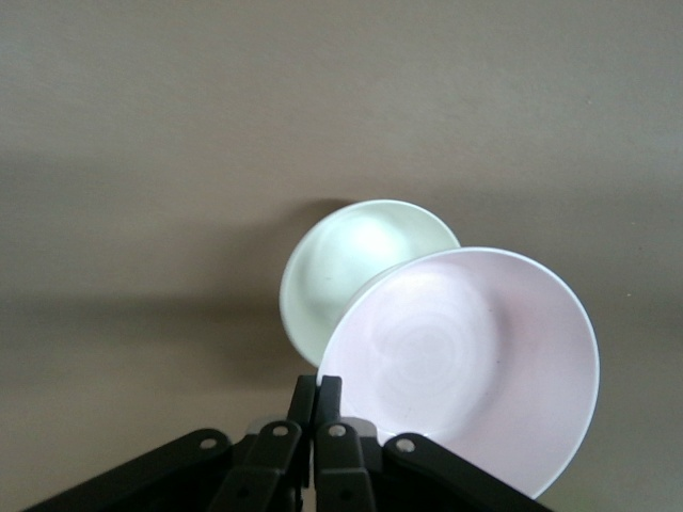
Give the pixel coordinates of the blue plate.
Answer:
This image doesn't seem to have a blue plate in it.
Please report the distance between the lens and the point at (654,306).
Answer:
35.2 cm
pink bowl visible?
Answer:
yes
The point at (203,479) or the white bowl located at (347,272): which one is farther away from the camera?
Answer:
the white bowl located at (347,272)
